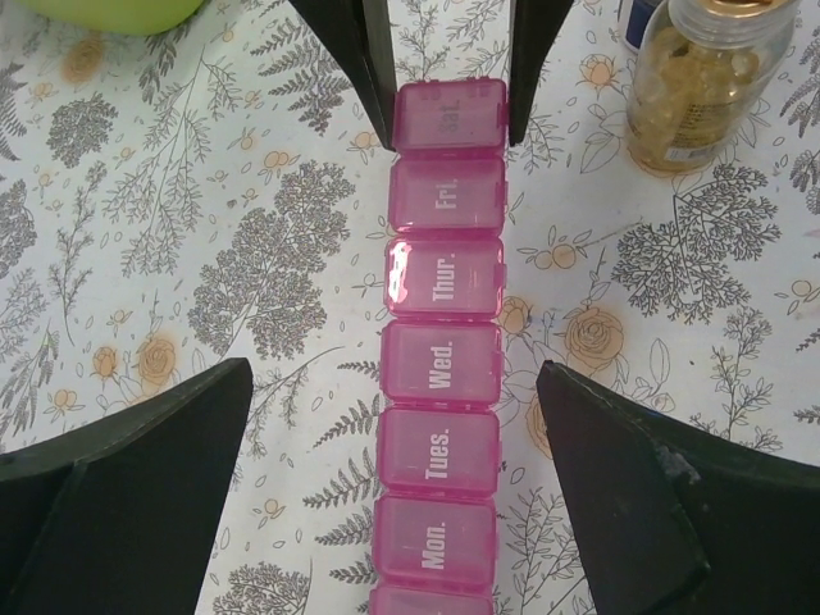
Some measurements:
To grasp the pink pill-organiser strip at pixel (445, 274), the jaws have to slide right.
The distance from the fingertips to the bottle at pixel (710, 57) is 15.6 cm.
Looking down the gripper's axis, the fingertips are behind the pink pill-organiser strip at pixel (445, 274) by 3.5 cm.
